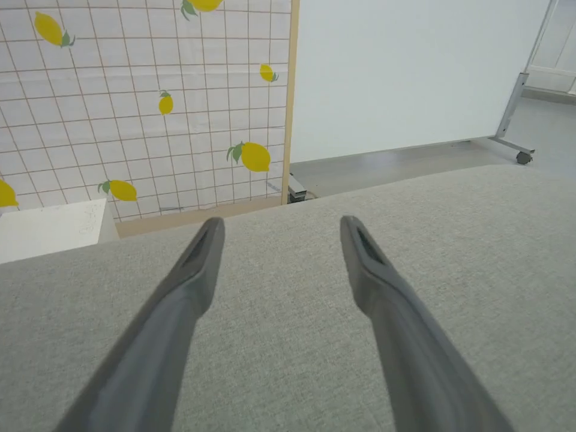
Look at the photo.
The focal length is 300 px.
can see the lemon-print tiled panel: true
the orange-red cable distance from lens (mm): not in the image
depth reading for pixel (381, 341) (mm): 75
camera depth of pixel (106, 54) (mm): 521
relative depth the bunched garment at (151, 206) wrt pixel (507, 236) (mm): no bunched garment visible
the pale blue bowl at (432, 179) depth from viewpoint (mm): no pale blue bowl in this image
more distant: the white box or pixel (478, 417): white box
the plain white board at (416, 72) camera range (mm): 1050
